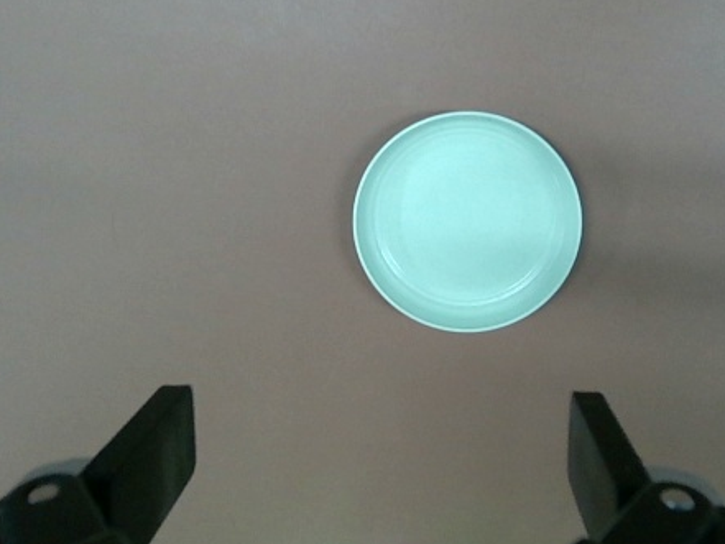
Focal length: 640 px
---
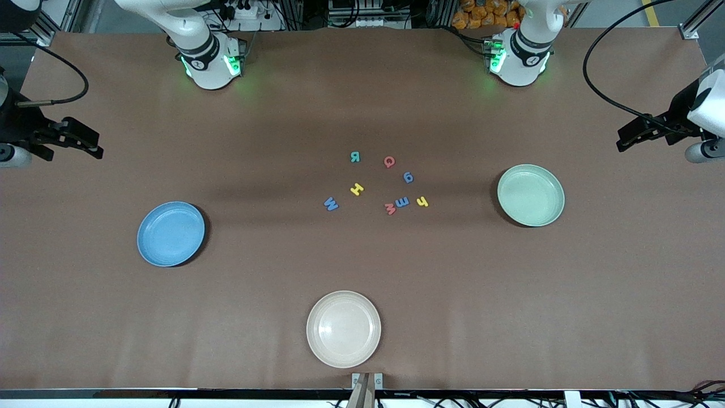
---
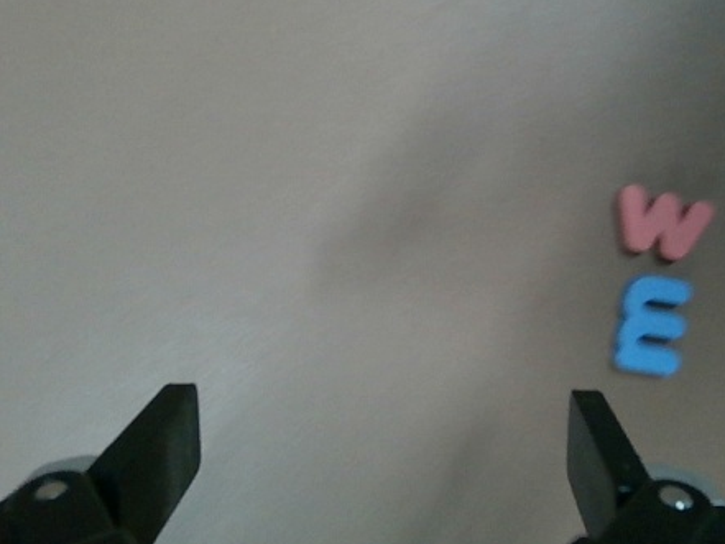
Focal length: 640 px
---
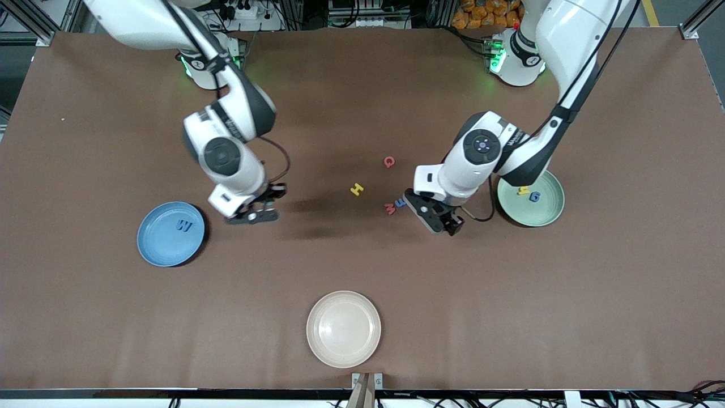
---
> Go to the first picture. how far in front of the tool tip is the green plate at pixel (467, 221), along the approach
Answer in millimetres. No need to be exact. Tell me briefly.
The green plate at pixel (467, 221): 414 millimeters.
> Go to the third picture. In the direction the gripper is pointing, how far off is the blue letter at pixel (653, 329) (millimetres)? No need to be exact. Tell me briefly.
Around 81 millimeters to go.
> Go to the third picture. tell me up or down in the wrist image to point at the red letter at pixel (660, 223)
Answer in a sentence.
The answer is up.
